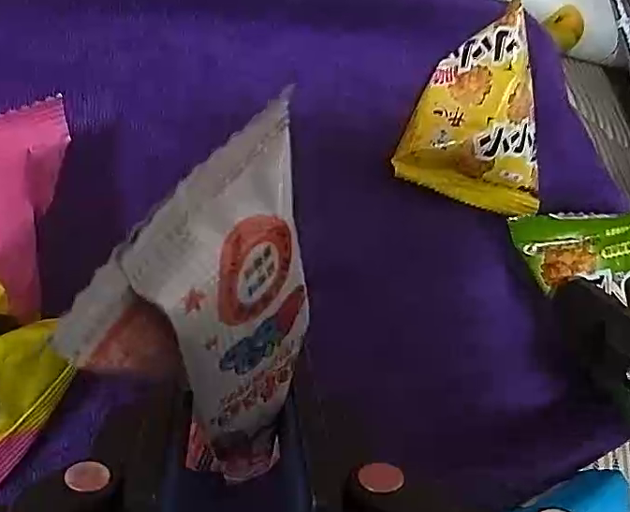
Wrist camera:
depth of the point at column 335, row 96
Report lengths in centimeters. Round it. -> roughly 23 cm
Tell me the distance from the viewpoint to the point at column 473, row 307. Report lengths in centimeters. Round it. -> roughly 22 cm
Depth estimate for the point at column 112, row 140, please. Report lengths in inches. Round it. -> roughly 7 in
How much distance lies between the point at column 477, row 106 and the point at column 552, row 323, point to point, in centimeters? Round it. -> roughly 10 cm
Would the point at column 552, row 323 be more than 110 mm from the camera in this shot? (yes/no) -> yes
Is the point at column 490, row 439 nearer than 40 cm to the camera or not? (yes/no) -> yes
